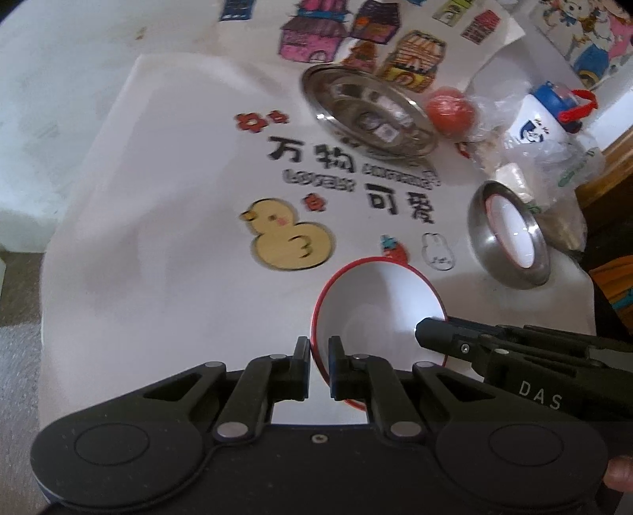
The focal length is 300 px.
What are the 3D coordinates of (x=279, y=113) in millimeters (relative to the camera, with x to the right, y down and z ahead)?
(-41, -160, 267)

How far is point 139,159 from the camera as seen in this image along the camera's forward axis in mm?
194

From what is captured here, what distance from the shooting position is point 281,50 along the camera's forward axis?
0.953ft

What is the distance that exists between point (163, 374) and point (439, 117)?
41.1cm

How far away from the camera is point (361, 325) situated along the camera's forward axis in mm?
173

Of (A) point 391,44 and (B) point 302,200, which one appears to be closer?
(B) point 302,200

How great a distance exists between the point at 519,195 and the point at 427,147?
141mm

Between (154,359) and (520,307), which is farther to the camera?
(520,307)

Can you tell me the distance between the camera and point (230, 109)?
24.7cm

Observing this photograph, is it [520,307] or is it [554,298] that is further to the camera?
[554,298]

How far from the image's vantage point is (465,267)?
27.4cm

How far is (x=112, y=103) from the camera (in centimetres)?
20.5

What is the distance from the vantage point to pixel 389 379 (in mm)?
85

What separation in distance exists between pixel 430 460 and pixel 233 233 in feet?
0.609

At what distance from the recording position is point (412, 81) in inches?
13.23

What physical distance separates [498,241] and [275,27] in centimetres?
33.9

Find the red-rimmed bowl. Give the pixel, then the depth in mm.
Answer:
(376, 301), 177 mm

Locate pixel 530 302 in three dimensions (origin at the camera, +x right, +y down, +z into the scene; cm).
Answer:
(26.2, 3.7, 29.9)
